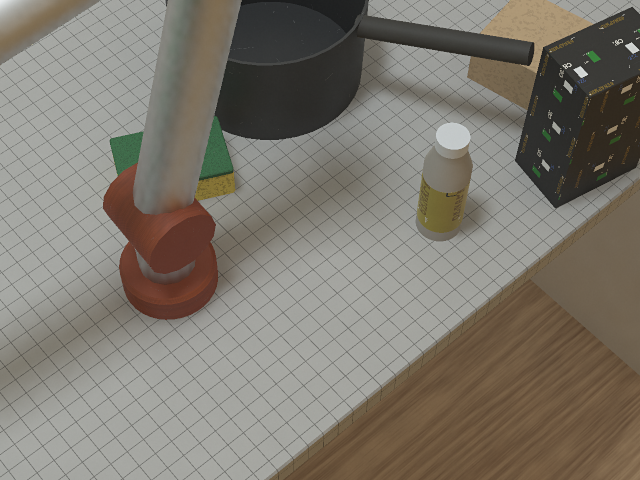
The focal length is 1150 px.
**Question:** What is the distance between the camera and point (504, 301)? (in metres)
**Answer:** 2.001 meters.

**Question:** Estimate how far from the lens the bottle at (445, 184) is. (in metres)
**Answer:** 1.026 meters.

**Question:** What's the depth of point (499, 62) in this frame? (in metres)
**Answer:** 1.167 meters.

